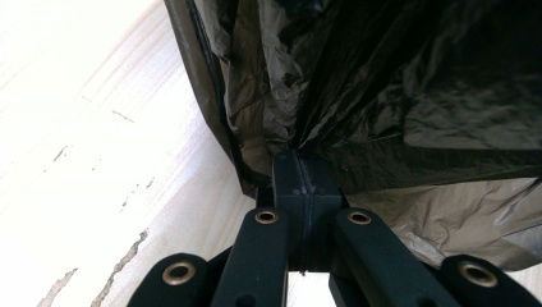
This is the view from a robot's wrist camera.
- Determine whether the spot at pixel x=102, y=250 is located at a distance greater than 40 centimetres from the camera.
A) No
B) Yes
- A
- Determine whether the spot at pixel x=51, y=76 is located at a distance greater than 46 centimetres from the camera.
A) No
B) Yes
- A
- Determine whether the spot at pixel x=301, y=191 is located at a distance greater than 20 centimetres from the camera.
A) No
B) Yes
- A
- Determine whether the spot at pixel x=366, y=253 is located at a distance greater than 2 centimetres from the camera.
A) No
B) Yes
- B
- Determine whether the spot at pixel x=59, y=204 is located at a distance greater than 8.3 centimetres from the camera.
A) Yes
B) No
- A
